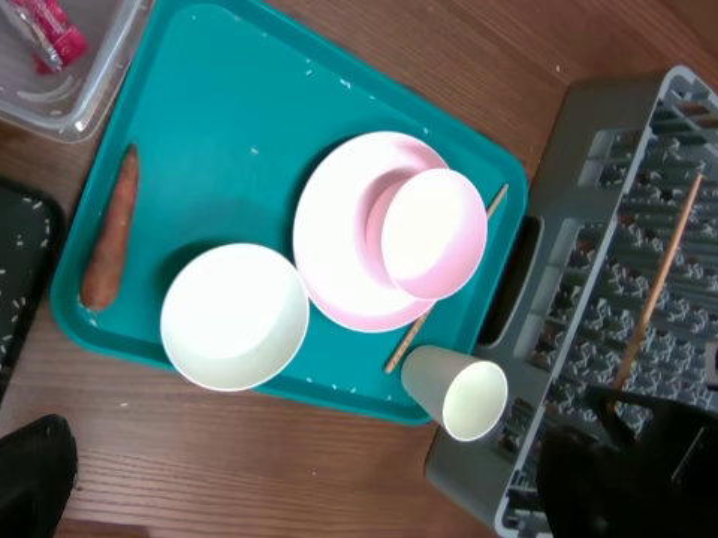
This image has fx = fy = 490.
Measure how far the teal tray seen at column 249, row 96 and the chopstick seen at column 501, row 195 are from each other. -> About 11.6 inches
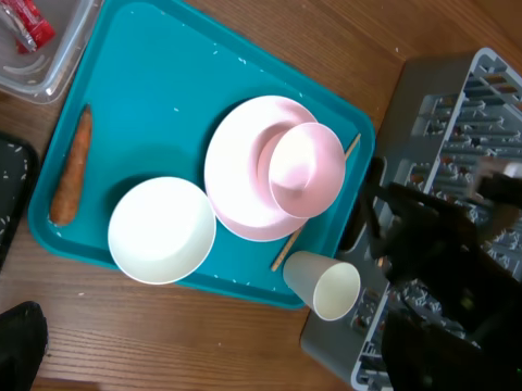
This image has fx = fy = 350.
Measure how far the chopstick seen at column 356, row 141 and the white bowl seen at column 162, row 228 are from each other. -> About 12.5 inches
